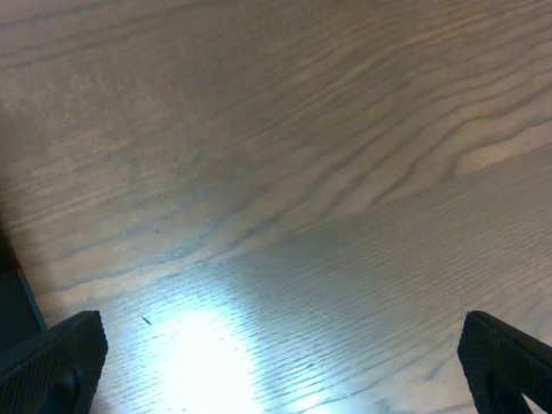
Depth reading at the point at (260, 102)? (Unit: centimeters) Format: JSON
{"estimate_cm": 29.9}
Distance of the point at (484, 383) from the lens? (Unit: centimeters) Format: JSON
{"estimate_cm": 8.5}
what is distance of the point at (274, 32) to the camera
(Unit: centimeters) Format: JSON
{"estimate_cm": 29.1}
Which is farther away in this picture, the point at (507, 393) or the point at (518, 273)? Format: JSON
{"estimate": "point at (518, 273)"}
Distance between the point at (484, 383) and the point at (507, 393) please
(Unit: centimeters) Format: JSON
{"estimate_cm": 0.5}
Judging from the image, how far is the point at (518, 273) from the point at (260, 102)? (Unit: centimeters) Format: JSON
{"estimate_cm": 28.1}
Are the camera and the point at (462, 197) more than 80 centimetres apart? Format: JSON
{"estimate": false}
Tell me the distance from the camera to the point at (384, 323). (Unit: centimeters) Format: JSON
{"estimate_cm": 33.8}
